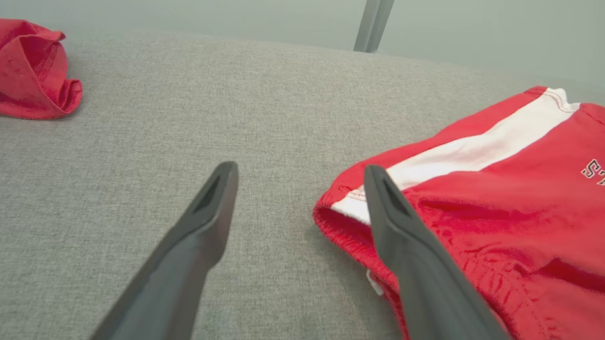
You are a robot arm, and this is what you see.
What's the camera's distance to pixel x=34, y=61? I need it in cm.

20.2 centimetres

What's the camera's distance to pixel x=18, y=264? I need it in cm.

14.3 centimetres

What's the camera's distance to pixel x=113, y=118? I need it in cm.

22.1 centimetres

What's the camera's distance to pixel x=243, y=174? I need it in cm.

20.5 centimetres

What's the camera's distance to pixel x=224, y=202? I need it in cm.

8.6 centimetres

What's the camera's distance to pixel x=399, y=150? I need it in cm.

23.0 centimetres

